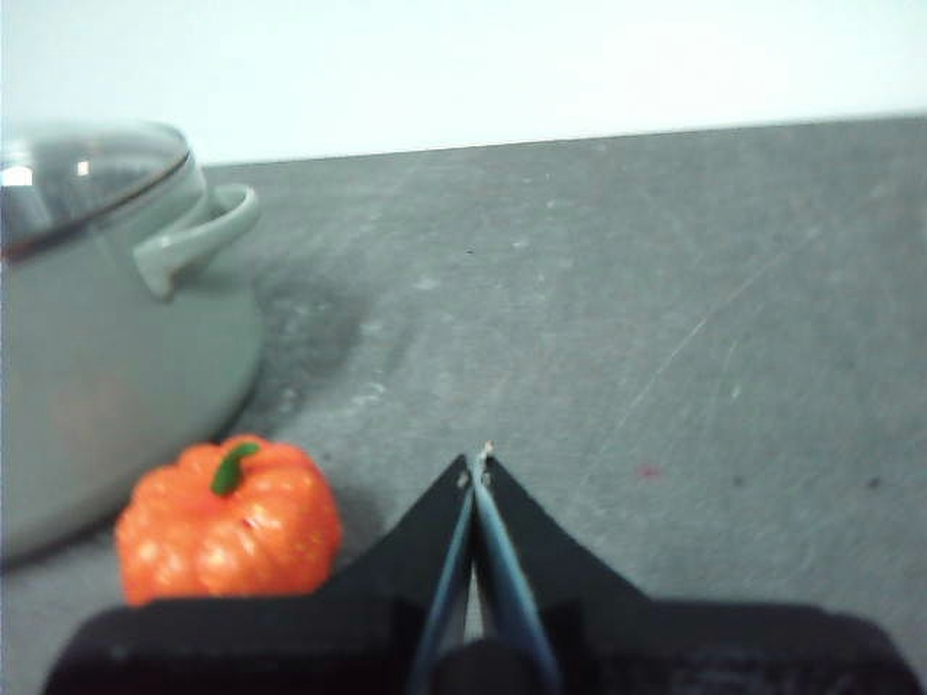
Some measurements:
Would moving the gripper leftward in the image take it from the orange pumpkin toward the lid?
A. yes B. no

A

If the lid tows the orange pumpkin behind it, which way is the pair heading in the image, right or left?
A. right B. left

B

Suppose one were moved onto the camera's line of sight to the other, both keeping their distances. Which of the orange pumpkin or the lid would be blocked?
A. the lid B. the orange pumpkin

A

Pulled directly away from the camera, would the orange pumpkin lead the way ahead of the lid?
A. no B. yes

A

